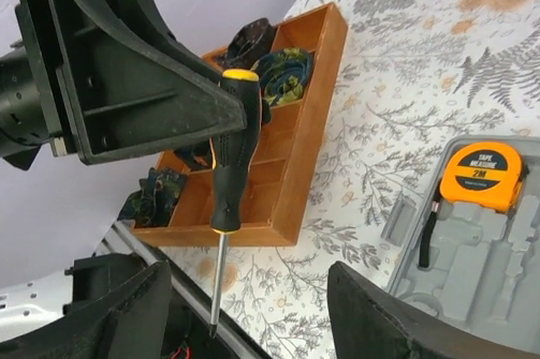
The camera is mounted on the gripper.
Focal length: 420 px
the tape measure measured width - 58 mm
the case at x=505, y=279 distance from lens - 315 mm
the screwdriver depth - 204 mm
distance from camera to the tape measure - 346 mm
